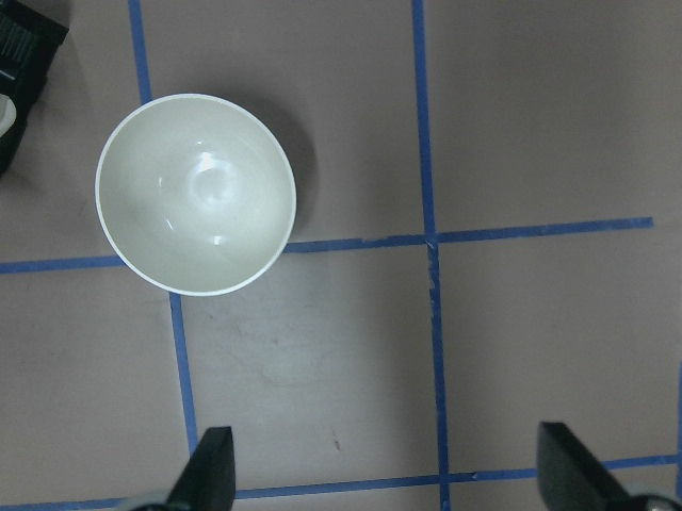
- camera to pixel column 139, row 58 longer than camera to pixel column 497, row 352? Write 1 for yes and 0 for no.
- 0
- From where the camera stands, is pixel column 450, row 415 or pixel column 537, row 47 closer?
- pixel column 537, row 47
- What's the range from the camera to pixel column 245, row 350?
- about 48.2 centimetres
